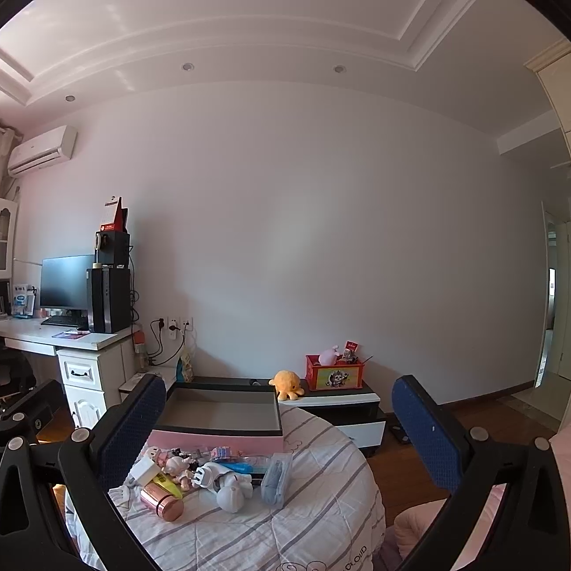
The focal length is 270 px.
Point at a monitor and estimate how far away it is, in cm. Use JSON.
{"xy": [63, 276], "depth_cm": 141.7}
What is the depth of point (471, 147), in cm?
169.9
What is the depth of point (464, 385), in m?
1.841
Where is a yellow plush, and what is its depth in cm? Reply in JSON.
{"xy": [287, 385], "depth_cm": 142.4}
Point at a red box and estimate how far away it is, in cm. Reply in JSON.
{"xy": [341, 375], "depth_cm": 153.0}
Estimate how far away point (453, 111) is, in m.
1.534
